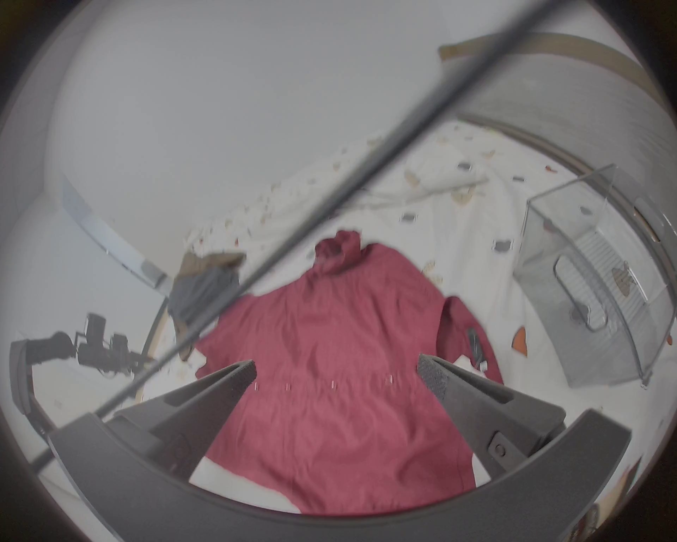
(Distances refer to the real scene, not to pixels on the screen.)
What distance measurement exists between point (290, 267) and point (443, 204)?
1.489ft

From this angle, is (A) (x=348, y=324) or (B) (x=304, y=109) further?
(B) (x=304, y=109)

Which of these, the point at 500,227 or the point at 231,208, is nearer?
the point at 500,227

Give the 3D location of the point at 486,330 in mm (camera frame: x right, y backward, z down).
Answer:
(216, -213, 86)

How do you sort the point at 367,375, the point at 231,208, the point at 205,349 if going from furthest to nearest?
the point at 231,208 → the point at 205,349 → the point at 367,375

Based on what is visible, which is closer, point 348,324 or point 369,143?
point 348,324

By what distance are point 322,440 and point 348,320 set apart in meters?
0.205

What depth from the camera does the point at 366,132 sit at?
815 mm

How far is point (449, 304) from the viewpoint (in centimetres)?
23.0

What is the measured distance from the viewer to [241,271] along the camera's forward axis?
0.673 m

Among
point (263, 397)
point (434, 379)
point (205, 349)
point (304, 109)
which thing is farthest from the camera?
point (304, 109)

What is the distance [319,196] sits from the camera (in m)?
0.564

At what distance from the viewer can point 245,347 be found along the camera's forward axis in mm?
403

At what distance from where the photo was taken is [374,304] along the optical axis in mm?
320

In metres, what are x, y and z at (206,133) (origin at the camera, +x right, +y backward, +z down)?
(-0.737, -0.723, -0.771)

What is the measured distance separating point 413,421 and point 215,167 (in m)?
1.370

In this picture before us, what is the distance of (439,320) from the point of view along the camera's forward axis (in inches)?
8.63

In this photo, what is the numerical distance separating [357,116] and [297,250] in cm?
77.7

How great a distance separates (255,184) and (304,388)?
1121 millimetres

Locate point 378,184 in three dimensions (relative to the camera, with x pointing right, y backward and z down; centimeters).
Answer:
(11.4, -48.1, -24.5)

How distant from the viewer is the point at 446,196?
16.11 inches

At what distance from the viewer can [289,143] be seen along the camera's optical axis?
0.837m

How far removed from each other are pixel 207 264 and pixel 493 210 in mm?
877
